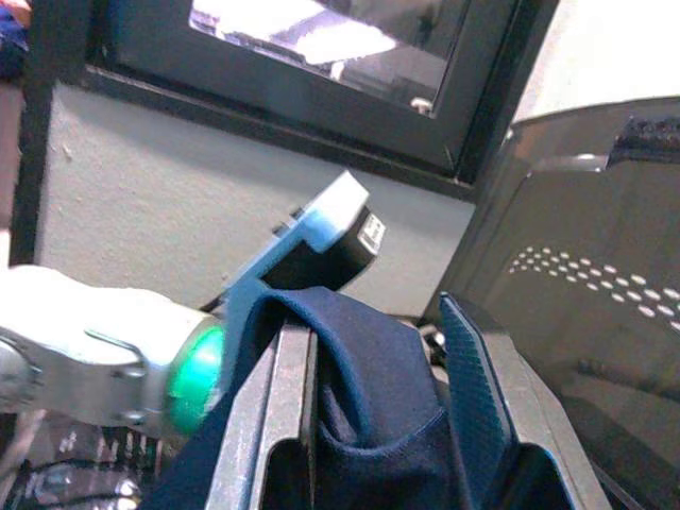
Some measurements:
**Question:** Pixel (65, 211) or the cloth at (366, 372), which one's closer?
**Answer:** cloth at (366, 372)

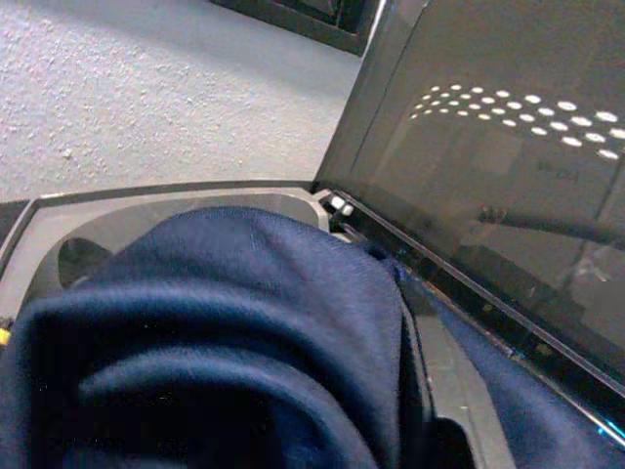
**Question:** Pixel (401, 434) or pixel (320, 188), which one's closer?
**Answer:** pixel (401, 434)

